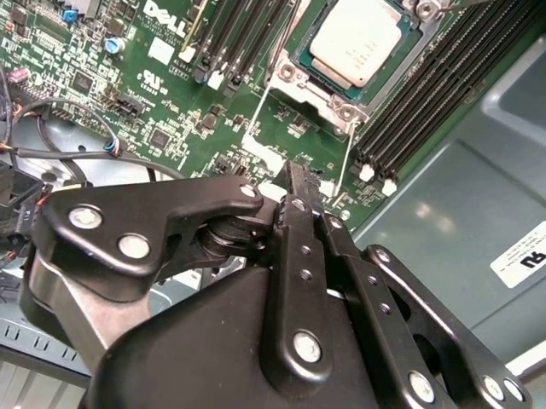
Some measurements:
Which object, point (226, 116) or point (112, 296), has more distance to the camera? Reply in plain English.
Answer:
Of point (226, 116) and point (112, 296), the more distant from the viewpoint is point (226, 116).
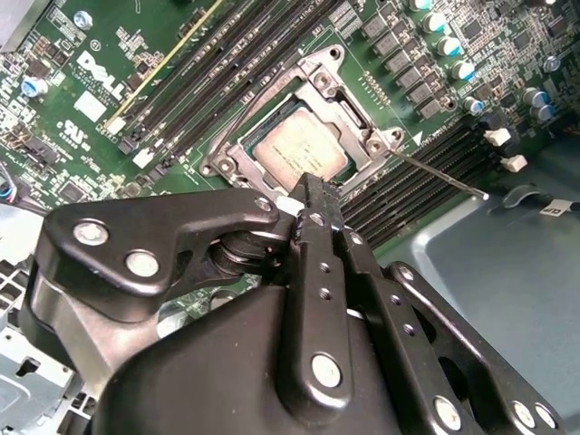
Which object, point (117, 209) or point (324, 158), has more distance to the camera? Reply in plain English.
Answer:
Of point (117, 209) and point (324, 158), the more distant from the viewpoint is point (324, 158).
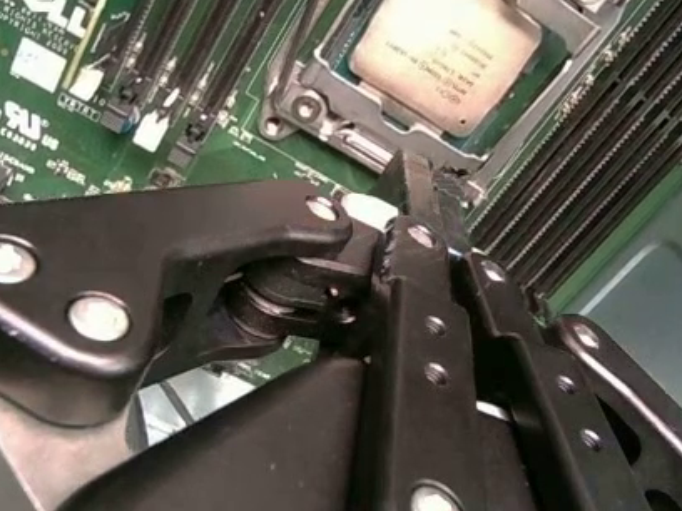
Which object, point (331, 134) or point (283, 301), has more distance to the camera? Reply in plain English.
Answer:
Of point (331, 134) and point (283, 301), the more distant from the viewpoint is point (331, 134).
